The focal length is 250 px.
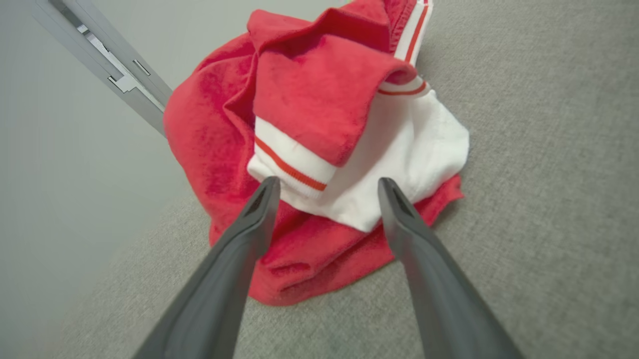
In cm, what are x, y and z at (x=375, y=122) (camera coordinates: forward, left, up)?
(11.5, -2.7, 2.4)

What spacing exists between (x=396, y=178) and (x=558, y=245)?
2.67 inches

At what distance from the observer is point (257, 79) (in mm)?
125

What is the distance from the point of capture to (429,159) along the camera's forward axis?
0.114m

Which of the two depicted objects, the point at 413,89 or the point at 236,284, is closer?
the point at 236,284

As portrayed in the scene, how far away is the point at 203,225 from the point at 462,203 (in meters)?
0.191

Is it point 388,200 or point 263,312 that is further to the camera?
point 263,312

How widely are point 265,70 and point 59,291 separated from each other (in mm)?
716

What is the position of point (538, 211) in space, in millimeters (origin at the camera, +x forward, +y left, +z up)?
(102, -96, -17)

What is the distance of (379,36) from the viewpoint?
0.155 metres

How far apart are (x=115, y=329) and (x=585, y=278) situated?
0.270 m

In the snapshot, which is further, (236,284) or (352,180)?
(352,180)

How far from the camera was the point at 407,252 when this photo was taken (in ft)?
0.256

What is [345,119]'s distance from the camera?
0.321ft

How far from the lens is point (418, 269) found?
0.233 feet

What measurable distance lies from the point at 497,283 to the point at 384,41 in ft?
0.487

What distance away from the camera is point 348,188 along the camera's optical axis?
0.111m

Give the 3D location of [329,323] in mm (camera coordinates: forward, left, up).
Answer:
(108, -5, -68)

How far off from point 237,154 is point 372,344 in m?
0.107

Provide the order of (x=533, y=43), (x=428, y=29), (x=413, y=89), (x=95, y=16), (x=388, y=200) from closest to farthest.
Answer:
(x=388, y=200), (x=413, y=89), (x=533, y=43), (x=428, y=29), (x=95, y=16)

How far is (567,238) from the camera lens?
92 mm

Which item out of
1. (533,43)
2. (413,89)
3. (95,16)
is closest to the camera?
(413,89)

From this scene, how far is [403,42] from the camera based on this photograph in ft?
0.551
